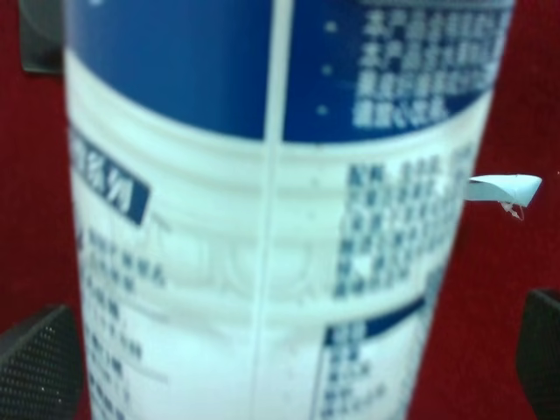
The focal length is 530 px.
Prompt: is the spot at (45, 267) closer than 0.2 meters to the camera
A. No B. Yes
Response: A. No

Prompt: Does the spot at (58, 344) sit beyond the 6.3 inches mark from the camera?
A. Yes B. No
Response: B. No

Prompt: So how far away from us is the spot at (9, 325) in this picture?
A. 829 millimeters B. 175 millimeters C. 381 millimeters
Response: C. 381 millimeters

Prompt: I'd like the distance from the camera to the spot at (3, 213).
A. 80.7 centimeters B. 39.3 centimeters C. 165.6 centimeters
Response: B. 39.3 centimeters

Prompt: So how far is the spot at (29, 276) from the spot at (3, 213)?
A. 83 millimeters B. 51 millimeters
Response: B. 51 millimeters

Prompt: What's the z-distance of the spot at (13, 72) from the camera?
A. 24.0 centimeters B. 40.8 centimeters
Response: B. 40.8 centimeters

